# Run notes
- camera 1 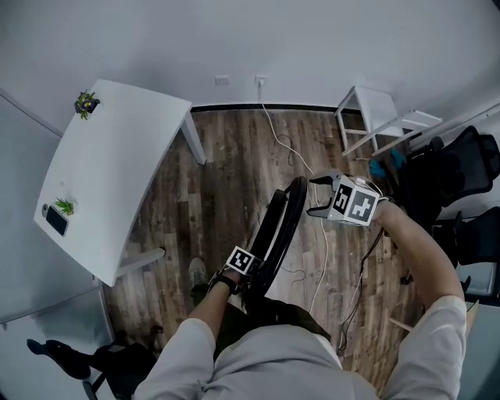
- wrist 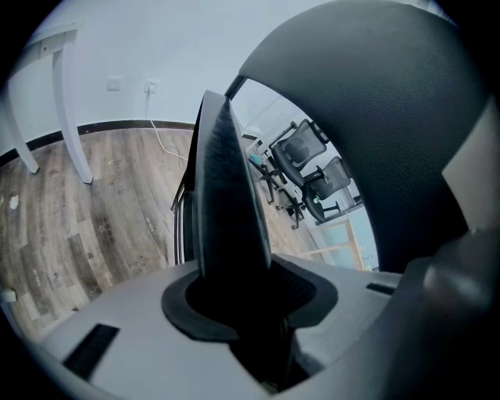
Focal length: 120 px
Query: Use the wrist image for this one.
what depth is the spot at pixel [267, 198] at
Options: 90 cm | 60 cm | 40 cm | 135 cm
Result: 135 cm
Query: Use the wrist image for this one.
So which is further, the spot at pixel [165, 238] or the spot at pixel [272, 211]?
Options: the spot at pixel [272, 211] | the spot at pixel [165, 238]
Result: the spot at pixel [272, 211]
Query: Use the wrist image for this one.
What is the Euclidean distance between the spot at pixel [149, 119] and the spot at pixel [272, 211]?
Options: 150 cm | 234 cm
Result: 150 cm
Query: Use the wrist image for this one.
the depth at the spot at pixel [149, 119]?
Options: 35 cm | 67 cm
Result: 67 cm
